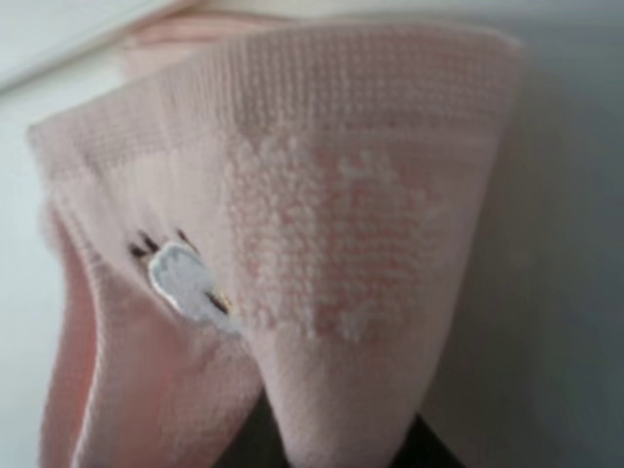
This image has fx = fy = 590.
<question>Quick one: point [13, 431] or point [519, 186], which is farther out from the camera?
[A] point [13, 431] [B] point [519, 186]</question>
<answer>[A]</answer>
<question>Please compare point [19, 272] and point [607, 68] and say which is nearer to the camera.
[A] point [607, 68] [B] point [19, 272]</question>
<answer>[A]</answer>
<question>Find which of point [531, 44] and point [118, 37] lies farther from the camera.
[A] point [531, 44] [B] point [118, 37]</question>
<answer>[B]</answer>
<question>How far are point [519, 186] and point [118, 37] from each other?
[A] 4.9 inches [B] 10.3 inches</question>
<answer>[A]</answer>
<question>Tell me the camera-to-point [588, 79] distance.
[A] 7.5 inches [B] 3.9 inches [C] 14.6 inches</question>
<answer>[B]</answer>
